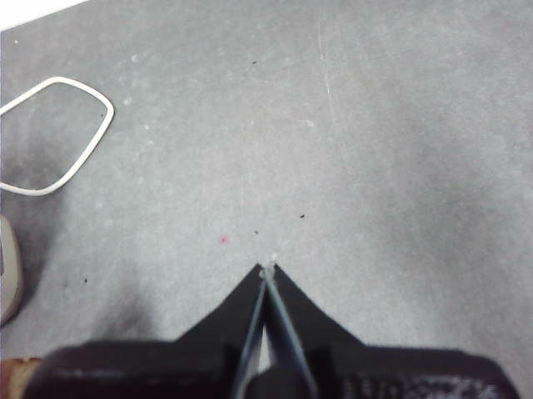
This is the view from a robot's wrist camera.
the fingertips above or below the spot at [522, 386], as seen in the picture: above
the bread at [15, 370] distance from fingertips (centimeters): 27
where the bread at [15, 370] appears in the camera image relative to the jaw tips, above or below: below
